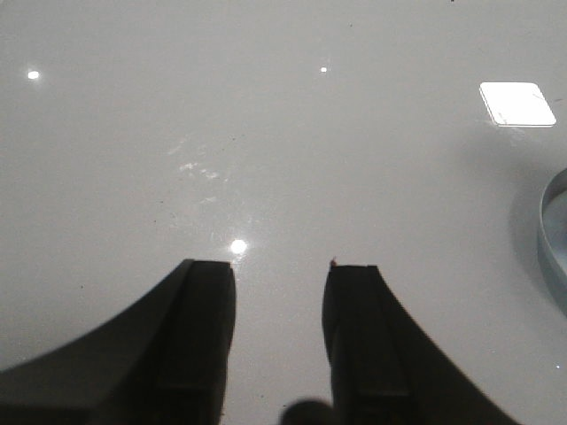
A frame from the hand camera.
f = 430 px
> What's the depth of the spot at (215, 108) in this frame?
46 cm
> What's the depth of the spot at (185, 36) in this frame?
54 cm
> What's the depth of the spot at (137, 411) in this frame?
7 cm
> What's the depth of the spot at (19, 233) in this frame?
36 cm
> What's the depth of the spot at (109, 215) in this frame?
38 cm
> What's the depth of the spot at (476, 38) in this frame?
56 cm
